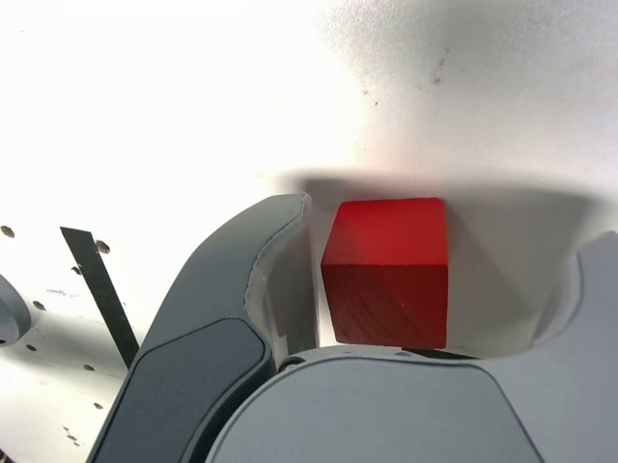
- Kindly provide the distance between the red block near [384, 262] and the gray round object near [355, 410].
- roughly 6.6 cm
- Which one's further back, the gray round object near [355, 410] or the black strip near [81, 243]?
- the black strip
